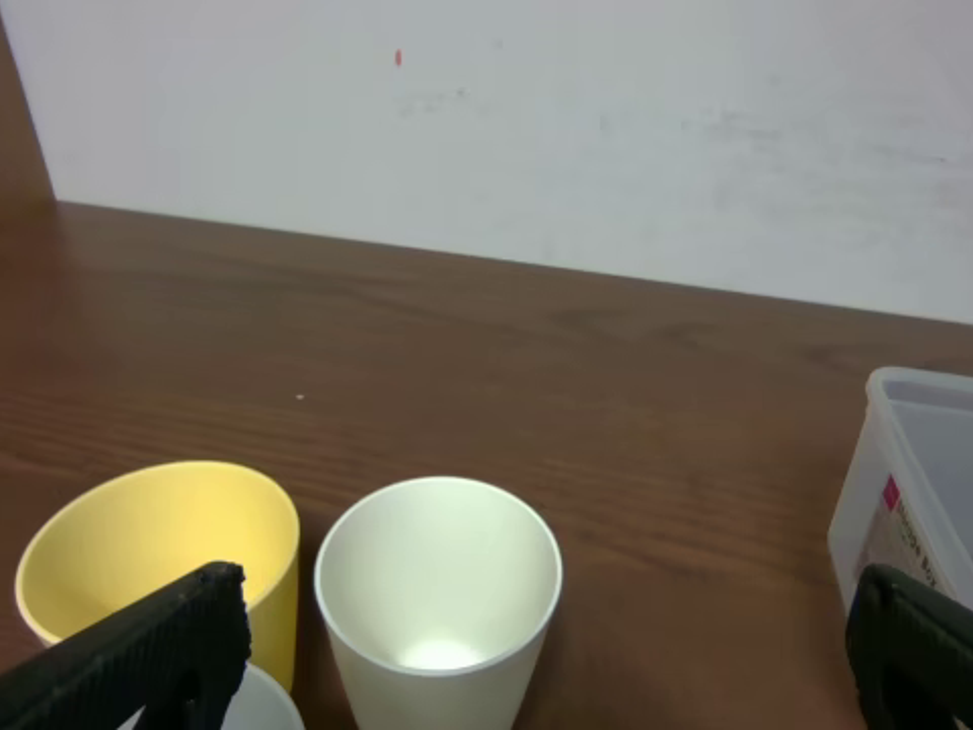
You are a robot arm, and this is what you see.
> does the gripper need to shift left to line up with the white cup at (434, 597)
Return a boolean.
True
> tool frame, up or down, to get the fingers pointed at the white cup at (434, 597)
down
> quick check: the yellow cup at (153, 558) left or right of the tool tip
left
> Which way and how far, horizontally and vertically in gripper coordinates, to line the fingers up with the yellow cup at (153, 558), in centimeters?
left: 14.0, then down: 9.5
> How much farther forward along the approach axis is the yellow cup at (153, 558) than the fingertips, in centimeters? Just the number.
11.1
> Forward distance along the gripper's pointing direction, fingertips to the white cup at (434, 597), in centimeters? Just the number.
11.9
